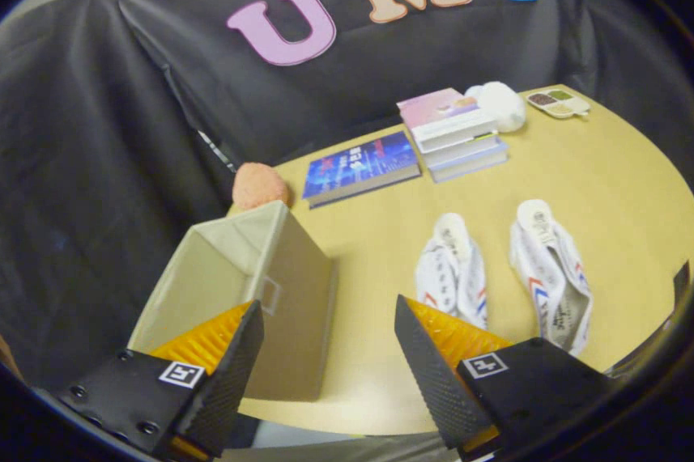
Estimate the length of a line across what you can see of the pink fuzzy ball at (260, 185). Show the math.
True size ≈ 13.8 cm
Endpoints: (232, 188), (286, 183)
Size in pixels = √((286 - 232)² + (188 - 183)²) = 54 px
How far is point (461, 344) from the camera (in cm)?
8.4
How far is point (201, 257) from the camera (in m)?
0.387
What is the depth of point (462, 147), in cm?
45.1
